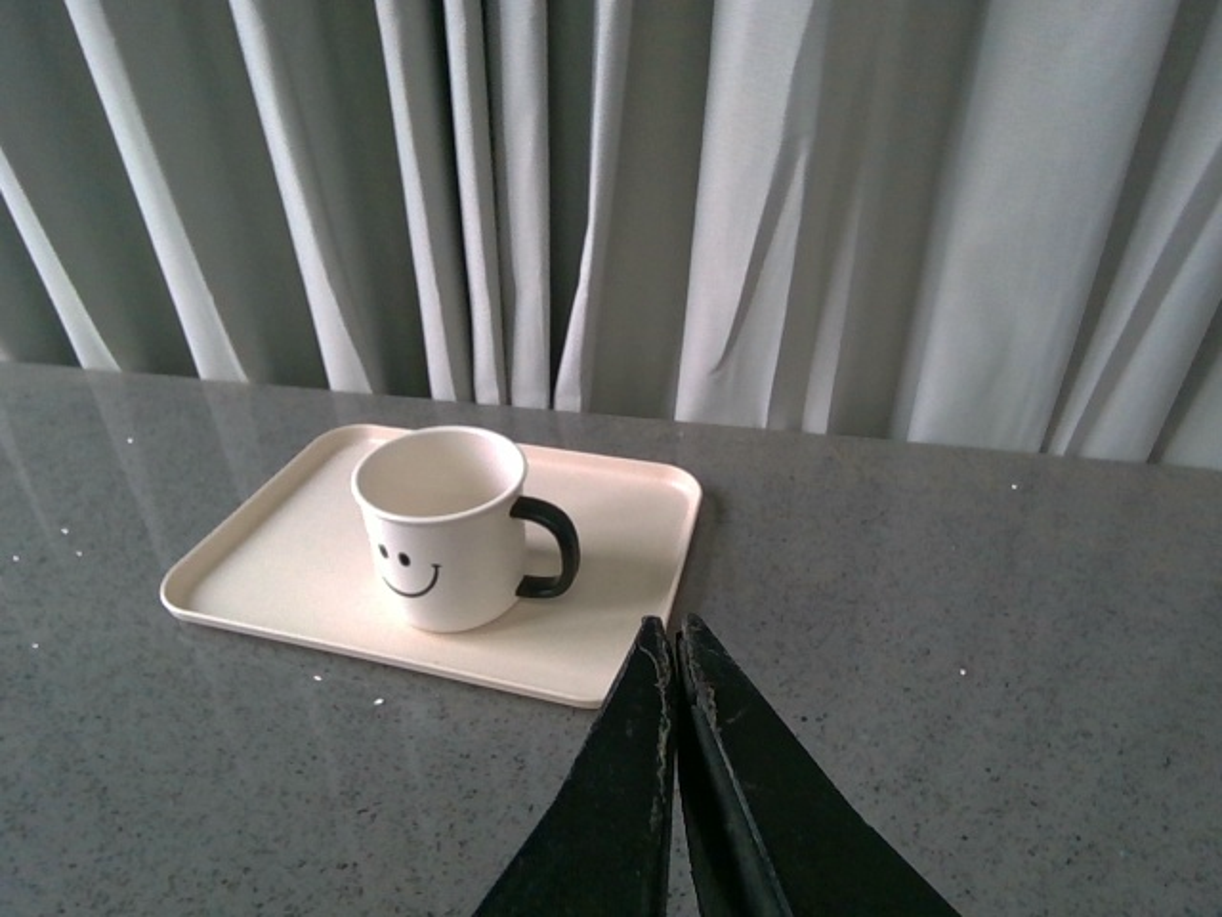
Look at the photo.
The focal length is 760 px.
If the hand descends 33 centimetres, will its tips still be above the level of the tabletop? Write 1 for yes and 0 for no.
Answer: 0
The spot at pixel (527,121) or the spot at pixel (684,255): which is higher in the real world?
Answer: the spot at pixel (527,121)
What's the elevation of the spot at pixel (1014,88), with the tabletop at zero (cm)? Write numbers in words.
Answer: twenty-six centimetres
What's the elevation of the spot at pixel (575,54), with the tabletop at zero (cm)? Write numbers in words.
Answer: twenty-eight centimetres
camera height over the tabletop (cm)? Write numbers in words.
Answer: thirty-one centimetres
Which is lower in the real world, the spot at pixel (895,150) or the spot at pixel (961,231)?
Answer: the spot at pixel (961,231)
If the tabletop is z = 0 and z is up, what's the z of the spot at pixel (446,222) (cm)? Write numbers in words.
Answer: sixteen centimetres
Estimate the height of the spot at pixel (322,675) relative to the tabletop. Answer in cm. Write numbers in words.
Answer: zero centimetres
